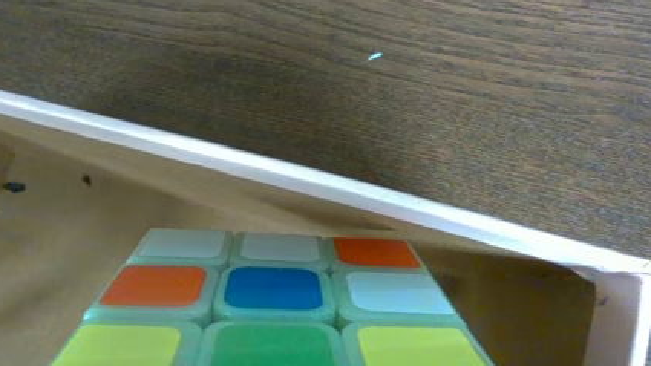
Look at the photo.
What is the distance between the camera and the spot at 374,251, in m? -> 0.098 metres
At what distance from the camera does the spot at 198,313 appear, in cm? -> 7.2 centimetres
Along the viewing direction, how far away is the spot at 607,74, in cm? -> 20.1 centimetres
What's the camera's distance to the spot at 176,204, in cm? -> 18.1 centimetres
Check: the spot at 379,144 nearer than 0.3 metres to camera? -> Yes
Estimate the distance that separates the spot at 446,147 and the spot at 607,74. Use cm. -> 6.6 centimetres
